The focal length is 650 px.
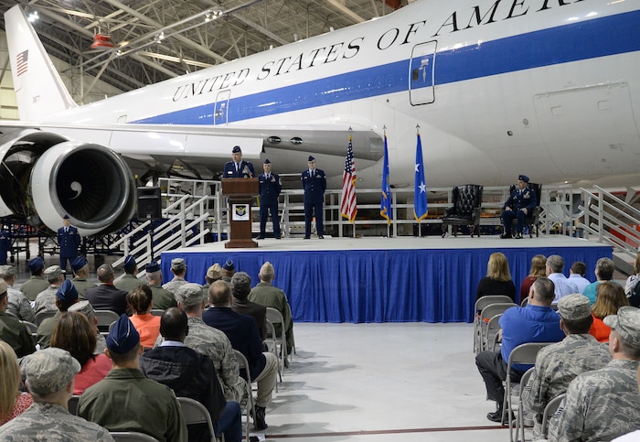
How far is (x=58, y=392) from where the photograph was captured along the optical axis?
201 centimetres

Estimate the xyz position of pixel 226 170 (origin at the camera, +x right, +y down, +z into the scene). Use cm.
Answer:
(-136, -73, 944)

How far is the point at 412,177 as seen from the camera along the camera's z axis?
35.6ft

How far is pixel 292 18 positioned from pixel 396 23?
1497 cm

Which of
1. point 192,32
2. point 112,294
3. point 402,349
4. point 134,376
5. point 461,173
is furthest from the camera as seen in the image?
point 192,32

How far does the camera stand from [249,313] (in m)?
4.63

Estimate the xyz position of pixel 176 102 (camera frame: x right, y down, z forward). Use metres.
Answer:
(-3.23, -2.66, 14.69)

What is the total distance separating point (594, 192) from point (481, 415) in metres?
11.6

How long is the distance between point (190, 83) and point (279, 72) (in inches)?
123

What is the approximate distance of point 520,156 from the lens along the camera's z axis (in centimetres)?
928

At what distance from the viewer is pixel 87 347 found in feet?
9.80

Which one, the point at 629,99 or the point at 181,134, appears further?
the point at 181,134

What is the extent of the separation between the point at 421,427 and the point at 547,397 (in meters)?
1.16

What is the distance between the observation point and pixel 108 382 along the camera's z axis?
8.04 feet

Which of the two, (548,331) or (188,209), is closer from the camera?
(548,331)

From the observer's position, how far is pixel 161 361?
2975mm

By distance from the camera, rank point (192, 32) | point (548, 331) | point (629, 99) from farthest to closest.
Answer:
point (192, 32) → point (629, 99) → point (548, 331)

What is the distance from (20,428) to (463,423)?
117 inches

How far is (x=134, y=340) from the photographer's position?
2512 millimetres

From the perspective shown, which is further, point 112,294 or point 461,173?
point 461,173

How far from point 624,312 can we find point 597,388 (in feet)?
0.92

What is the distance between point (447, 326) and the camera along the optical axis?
25.5 ft

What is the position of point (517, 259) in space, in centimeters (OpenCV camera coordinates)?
(245, 48, 805)
